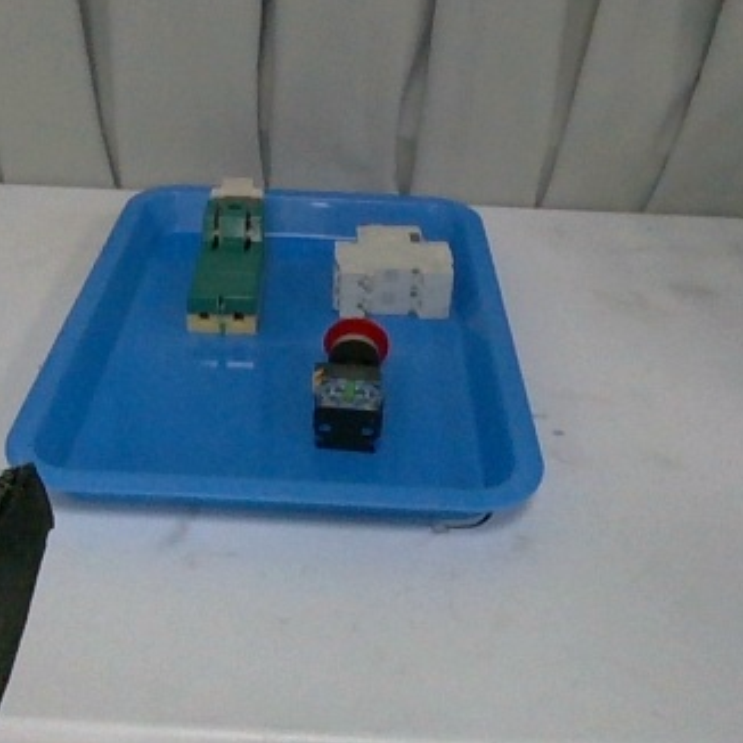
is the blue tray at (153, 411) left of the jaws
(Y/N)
Y.
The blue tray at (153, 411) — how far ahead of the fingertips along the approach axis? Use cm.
Approx. 33.3cm.
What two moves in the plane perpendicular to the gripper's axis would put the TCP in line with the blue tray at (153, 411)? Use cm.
Left: 10.1cm and down: 24.8cm.
